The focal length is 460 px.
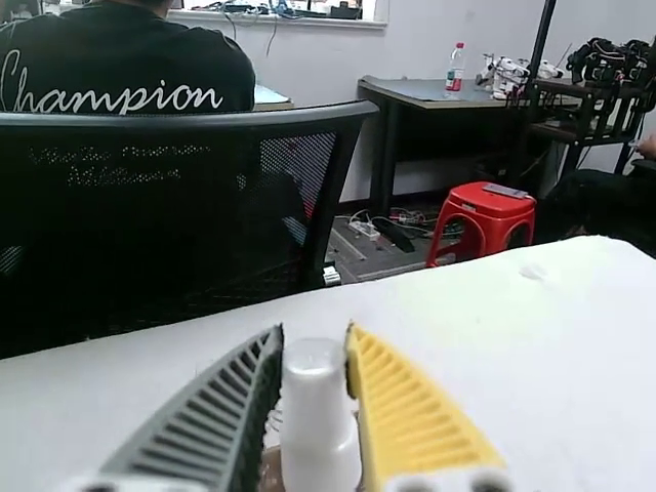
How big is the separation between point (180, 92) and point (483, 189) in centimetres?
139.0

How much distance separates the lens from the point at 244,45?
1.915 metres

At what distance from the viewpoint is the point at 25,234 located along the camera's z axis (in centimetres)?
50.5

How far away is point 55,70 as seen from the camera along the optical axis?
64.6cm

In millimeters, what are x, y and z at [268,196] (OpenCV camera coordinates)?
(-77, -66, 602)

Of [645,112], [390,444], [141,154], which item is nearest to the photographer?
[390,444]

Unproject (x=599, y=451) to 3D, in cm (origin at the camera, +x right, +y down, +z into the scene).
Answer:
(20.4, 15.3, 34.7)

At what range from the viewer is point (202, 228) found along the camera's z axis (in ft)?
1.935

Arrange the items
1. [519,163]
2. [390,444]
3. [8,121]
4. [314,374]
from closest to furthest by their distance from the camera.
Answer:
[390,444] → [314,374] → [8,121] → [519,163]

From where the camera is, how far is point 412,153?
2.366 meters

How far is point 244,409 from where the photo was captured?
9.4 centimetres

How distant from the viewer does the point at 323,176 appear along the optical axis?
2.038ft

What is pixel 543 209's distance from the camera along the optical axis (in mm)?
1789

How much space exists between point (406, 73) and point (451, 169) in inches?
26.05

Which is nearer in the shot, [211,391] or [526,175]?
[211,391]

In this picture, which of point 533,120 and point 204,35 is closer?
point 204,35

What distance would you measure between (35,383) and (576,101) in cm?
209.8

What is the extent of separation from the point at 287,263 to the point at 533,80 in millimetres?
1616

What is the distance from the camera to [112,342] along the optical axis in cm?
43.0

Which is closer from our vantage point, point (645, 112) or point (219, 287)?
point (219, 287)

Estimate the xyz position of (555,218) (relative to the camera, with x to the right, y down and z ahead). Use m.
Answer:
(0.864, -0.108, 1.760)

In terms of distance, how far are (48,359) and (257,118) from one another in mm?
286

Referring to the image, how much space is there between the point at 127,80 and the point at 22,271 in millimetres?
310
